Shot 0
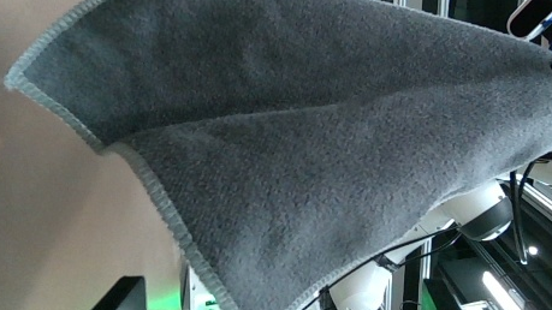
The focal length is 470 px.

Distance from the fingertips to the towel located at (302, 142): 2 in.
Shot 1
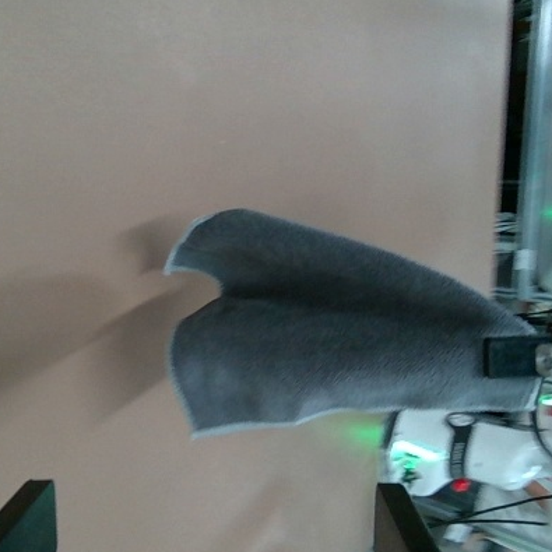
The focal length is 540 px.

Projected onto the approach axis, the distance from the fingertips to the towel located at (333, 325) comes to 9 in.
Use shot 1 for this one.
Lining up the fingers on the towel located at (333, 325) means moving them 3 in to the right and 1 in up.
